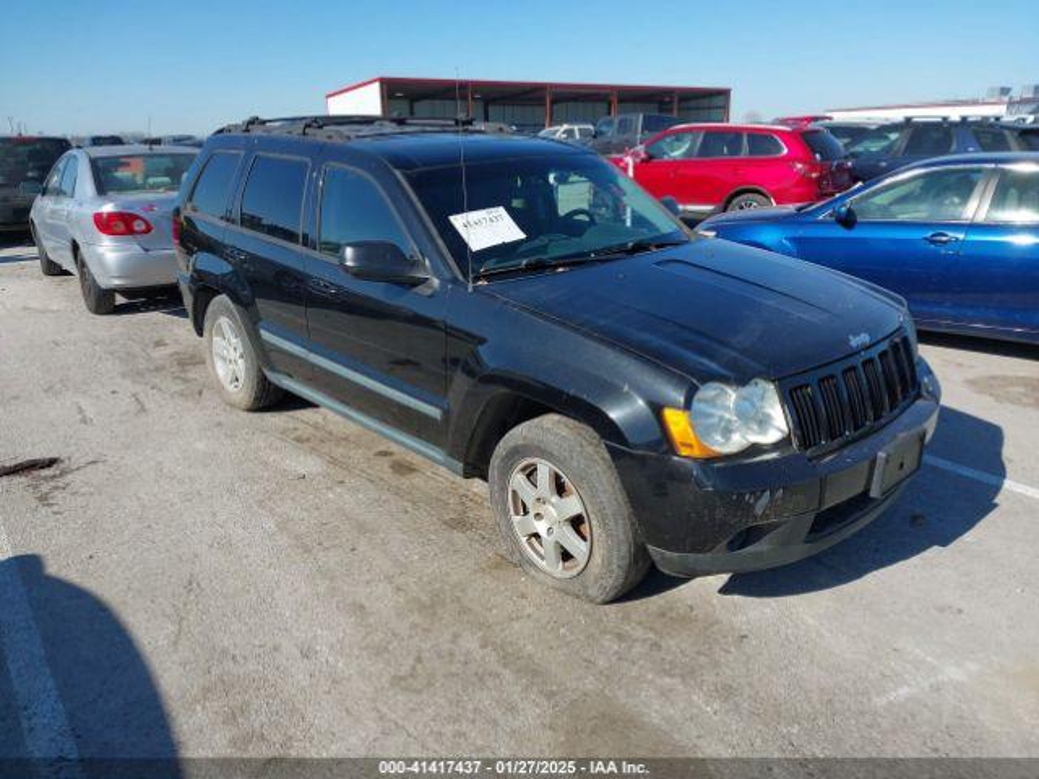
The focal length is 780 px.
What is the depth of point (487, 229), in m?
3.549
